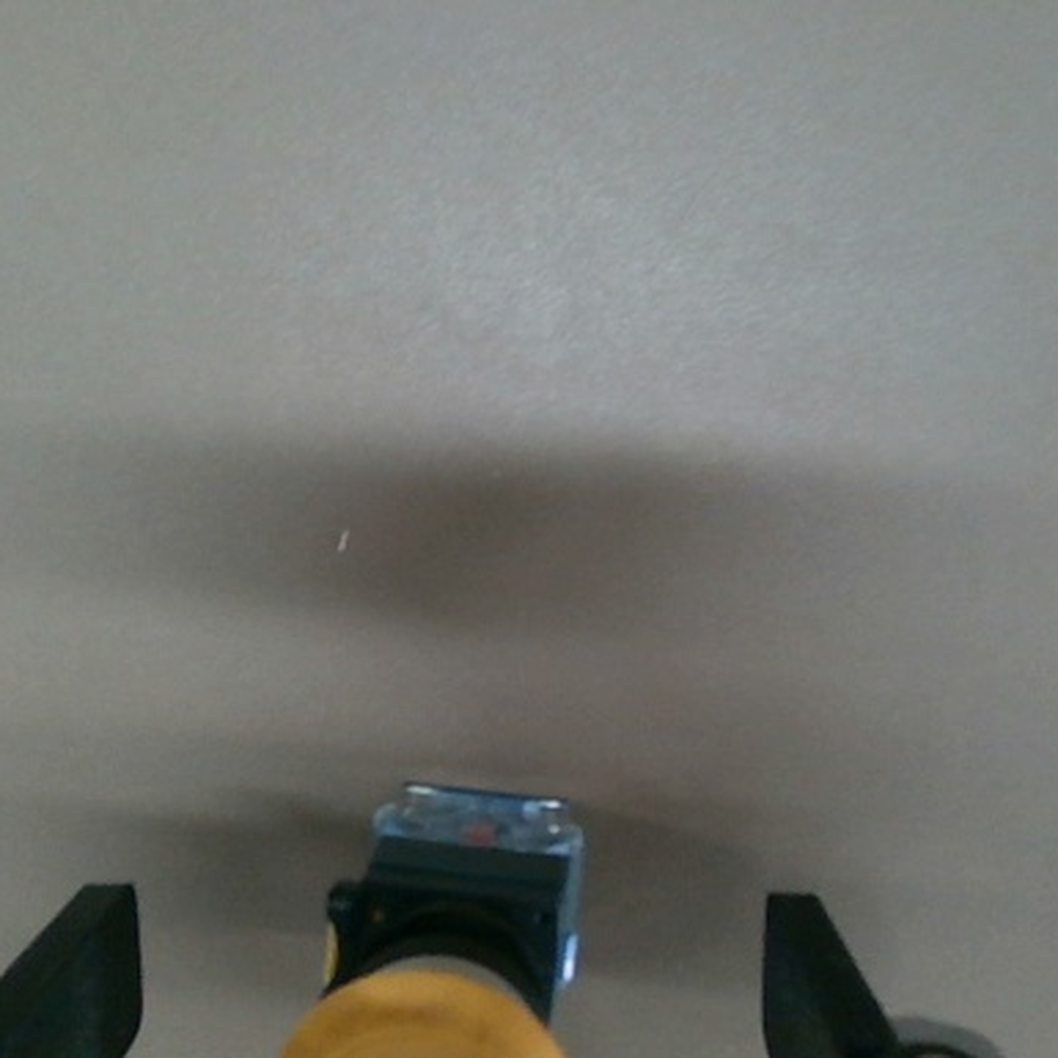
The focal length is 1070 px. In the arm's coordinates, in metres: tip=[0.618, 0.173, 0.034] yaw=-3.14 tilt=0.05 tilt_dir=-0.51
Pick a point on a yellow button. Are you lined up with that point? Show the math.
Yellow button: at (435, 1051)
Where the gripper would land: (461, 919)
Gap right in the image ≈ 0.001 m
Gap up in the image ≈ 0.001 m
Image right, in the arm's axes = (cos(yaw), sin(yaw)) = (cos(-3.14), sin(-3.14)) = (-1.000, -0.002)
Image up, in the arm's axes = (-sin(yaw), cos(yaw)) = (0.002, -1.000)
Move = gap right × image right + gap up × image up = 0.001 × (-1.000, -0.002) + 0.001 × (0.002, -1.000) = (-0.001, -0.001) m
New position = tip + move = (0.618, 0.173) + (-0.001, -0.001) = (0.617, 0.172) m
Distance to move = √((-0.001)² + (-0.001)²) = 0.001 m
Lined up (within 0.02 m)? 0.001 < 0.02, so yes
